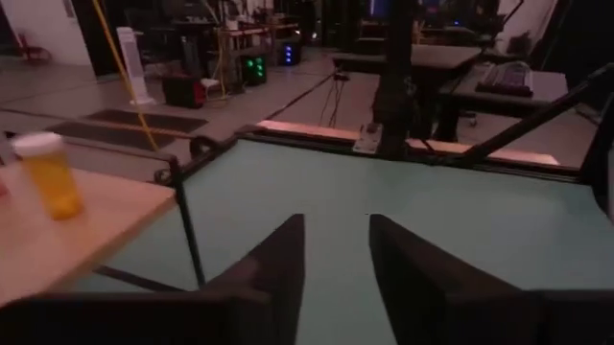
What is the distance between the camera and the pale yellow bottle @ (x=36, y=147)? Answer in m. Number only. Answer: 0.211
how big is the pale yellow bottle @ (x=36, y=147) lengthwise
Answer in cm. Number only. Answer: 6.5
